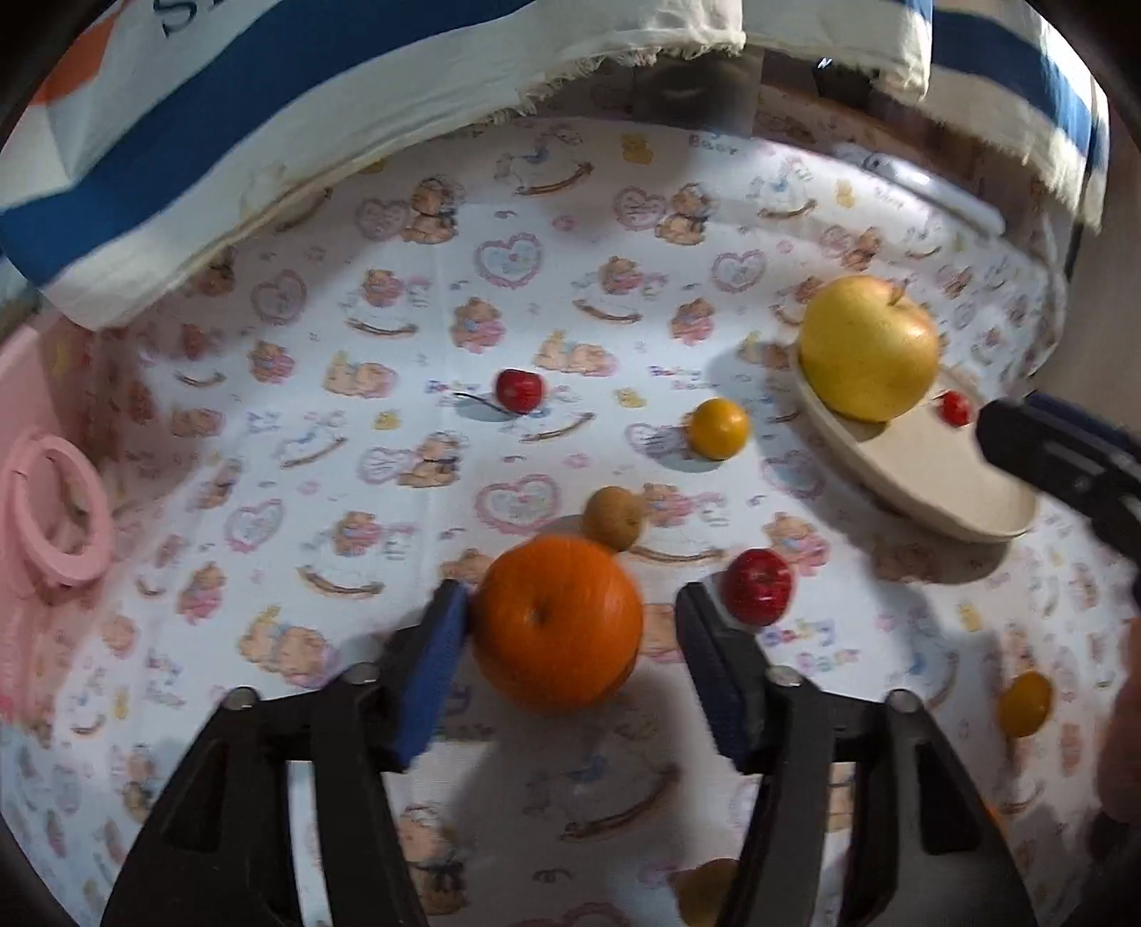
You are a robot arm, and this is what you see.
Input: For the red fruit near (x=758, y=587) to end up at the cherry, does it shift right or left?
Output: left
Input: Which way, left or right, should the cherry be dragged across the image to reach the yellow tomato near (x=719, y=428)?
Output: right
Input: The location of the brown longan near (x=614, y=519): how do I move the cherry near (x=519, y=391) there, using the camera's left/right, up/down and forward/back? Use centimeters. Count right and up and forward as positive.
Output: 4.0, -5.7, -5.7
